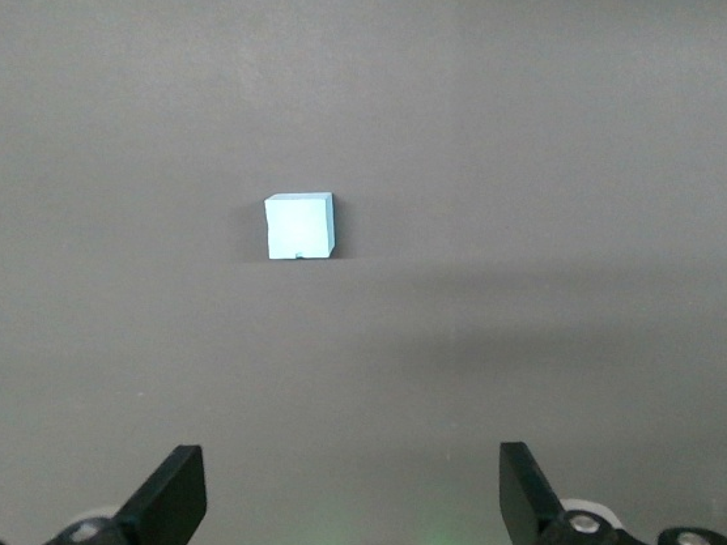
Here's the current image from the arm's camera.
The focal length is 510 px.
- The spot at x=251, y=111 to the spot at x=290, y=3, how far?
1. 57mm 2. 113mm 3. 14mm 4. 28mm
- 2.
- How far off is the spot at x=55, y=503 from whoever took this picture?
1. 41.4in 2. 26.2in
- 2.
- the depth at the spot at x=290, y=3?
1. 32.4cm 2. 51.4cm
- 2.
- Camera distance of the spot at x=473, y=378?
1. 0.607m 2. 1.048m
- 1.
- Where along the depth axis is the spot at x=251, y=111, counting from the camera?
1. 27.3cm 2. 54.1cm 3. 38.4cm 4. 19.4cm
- 2.
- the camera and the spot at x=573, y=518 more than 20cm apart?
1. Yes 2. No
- 2.
